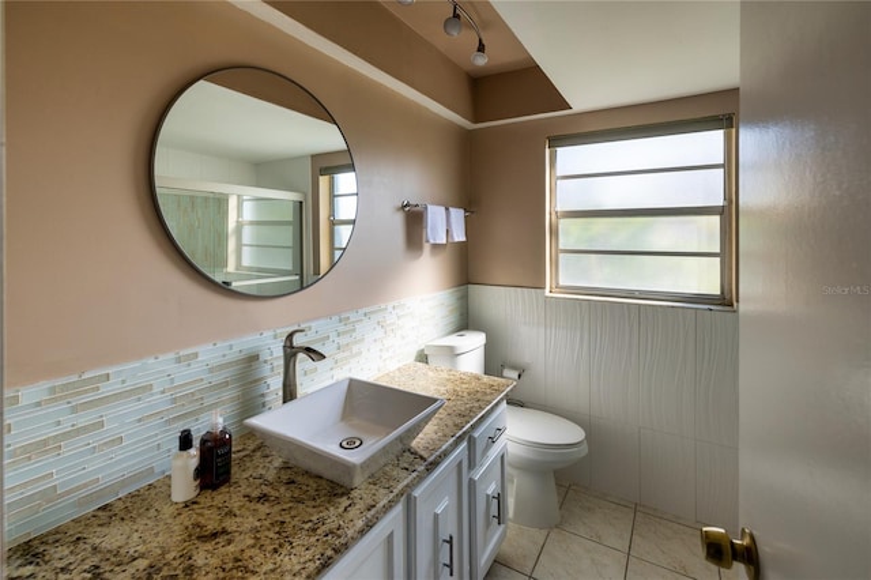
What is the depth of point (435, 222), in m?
2.238
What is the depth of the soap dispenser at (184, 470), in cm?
103.1
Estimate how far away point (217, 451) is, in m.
1.081
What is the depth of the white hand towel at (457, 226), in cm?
242.2
